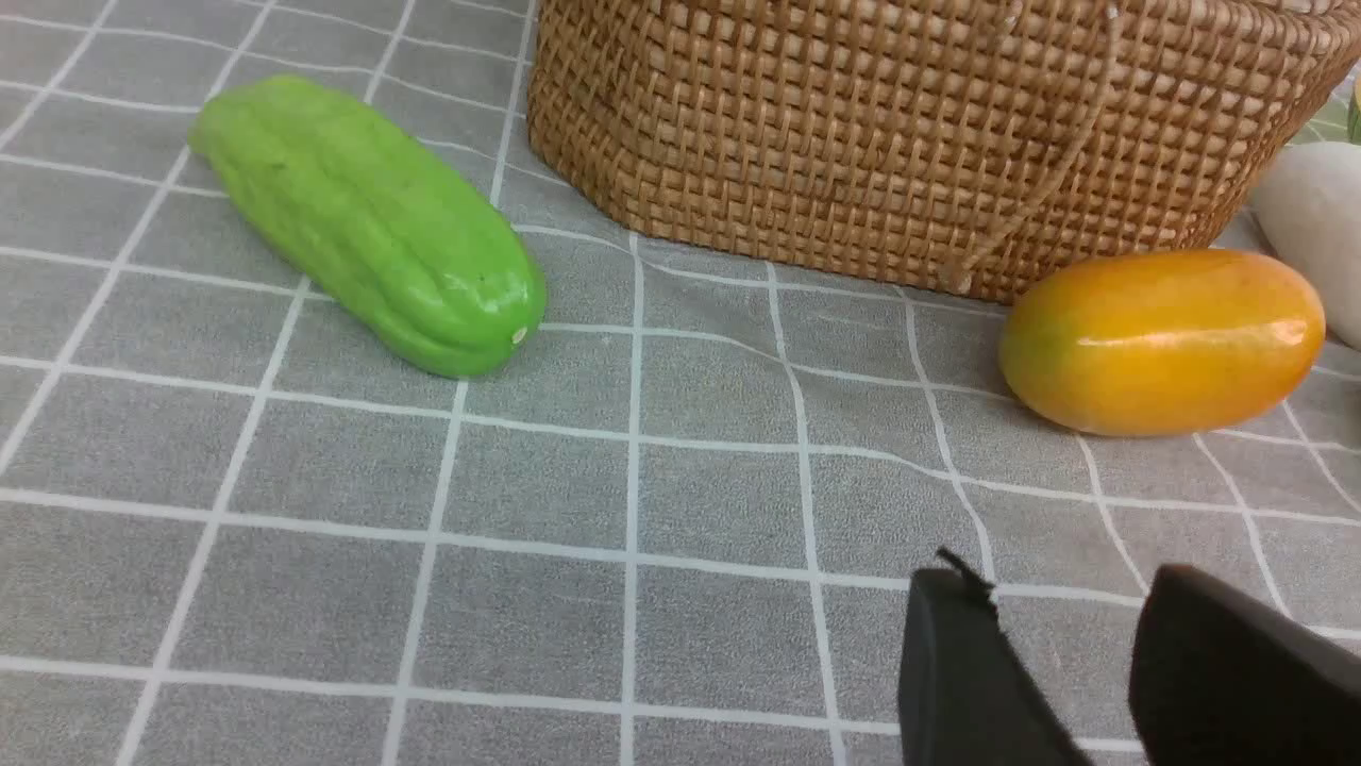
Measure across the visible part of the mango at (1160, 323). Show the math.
Physical span ≈ 5.5 cm
Edges: (1154, 254), (1170, 434)
Span in pixels = √((1170 − 1154)² + (434 − 254)²) = 181 px
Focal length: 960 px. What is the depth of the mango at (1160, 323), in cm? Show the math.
Depth = focal length × physical span ÷ span in pixels = 960 × 5.5 ÷ 181 = 29.2 cm
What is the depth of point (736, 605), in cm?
24.0
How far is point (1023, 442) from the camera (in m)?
0.315
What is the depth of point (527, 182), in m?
0.346
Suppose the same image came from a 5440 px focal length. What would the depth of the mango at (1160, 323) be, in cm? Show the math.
Depth = focal length × physical span ÷ span in pixels = 5440 × 5.5 ÷ 181 = 165.3 cm
